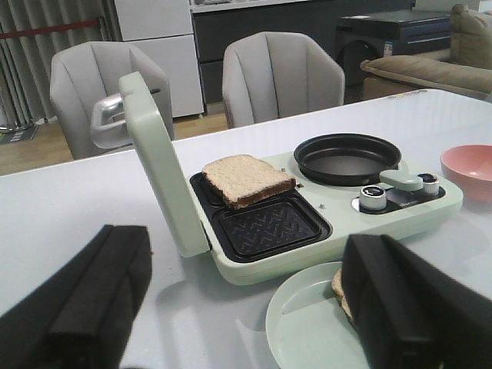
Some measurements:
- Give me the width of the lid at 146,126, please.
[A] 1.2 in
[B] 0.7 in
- [A]
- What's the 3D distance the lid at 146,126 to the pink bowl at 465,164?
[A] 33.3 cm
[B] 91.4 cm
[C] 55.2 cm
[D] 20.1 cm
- [C]
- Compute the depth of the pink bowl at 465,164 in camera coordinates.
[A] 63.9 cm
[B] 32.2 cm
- [A]
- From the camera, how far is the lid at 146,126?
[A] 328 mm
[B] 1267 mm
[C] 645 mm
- [A]
